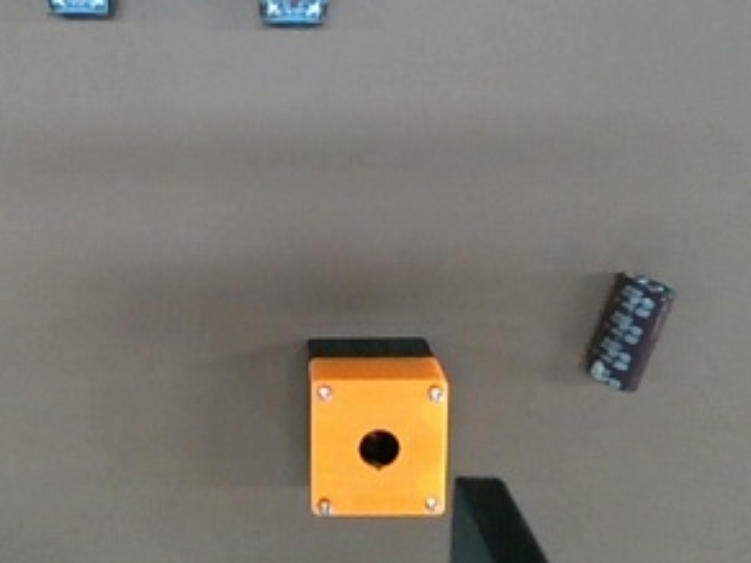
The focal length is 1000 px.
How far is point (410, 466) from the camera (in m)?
0.53
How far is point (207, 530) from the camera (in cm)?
61.0
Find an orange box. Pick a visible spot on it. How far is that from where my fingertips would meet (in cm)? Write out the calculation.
Where the fingertips would meet: at (170, 502), depth: about 16.4 cm
Orange box: at (379, 394), depth: about 52.7 cm
Forward = object depth - fingertip depth = 52.7 - 16.4 = 36.3 cm
Right of the fingertips: about 8.7 cm
Down from the fingertips: about 7.5 cm
Total distance = sqrt(forward^2 + right^2 + down^2) = sqrt(36.3^2 + 8.7^2 + 7.5^2) = 38.1 cm
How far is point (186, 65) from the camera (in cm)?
56.0
